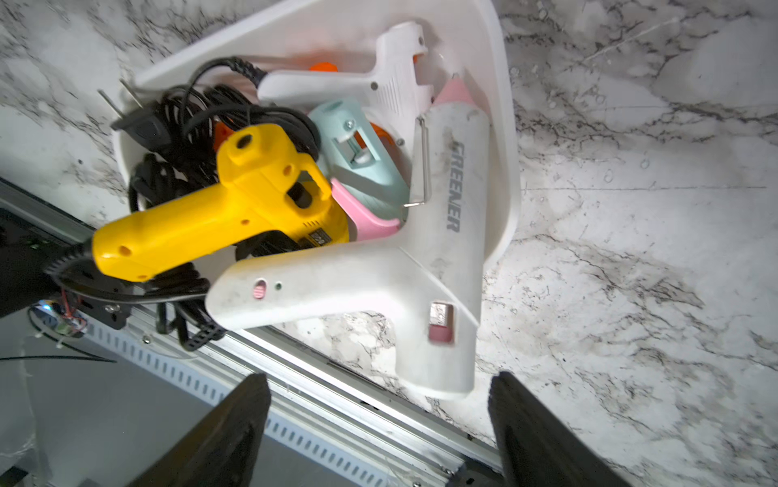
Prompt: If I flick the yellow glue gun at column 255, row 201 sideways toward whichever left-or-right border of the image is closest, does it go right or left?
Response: left

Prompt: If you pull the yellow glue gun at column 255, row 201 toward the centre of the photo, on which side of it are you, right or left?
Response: right

